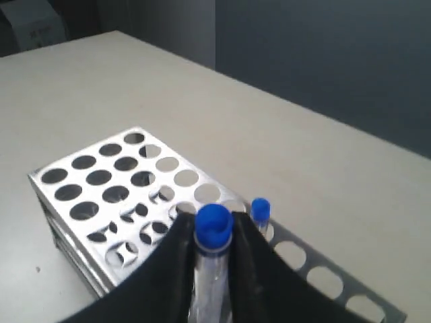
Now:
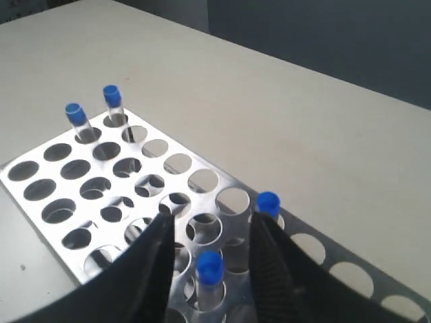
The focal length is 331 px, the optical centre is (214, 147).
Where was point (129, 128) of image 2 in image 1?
[145, 146]
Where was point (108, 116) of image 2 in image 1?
[128, 134]
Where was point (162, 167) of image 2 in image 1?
[173, 181]
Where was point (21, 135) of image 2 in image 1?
[41, 150]
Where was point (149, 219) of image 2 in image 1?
[161, 223]
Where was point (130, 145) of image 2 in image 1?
[146, 160]
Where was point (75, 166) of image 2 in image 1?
[98, 175]
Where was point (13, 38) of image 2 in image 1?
[35, 62]
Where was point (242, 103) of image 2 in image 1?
[243, 133]
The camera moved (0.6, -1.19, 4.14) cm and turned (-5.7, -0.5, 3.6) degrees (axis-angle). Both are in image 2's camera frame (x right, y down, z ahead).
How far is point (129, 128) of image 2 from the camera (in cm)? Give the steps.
Same point in image 1: (145, 146)
Lens distortion: small
Corrected for the turn = (145, 146) rotated by (5.7, 0.5, -3.6) degrees = (147, 117)
Parallax in x = 147 - 129 = 18 px
Pixels from centre = 147 - 214 = -67 px
Depth = (focal length × move right - pixels from centre × move ahead) / parallax = (331 × 0.6 - (-67) × 4.14) / 18 = (198.6 - (-277.38)) / 18 = 475.98 / 18 = 26.4 cm
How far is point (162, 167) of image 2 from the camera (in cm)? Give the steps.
Same point in image 1: (173, 181)
Lens distortion: small
Corrected for the turn = (173, 181) rotated by (5.7, 0.5, -3.6) degrees = (177, 150)
Parallax in y = 150 - 167 = -17 px
Pixels from centre = 150 - 147 = 3 px
Depth = (focal length × move down - pixels from centre × move ahead) / parallax = (331 × (-1.19) - 3 × 4.14) / (-17) = (-393.89 - 12.42) / (-17) = -406.31 / (-17) = 23.9 cm
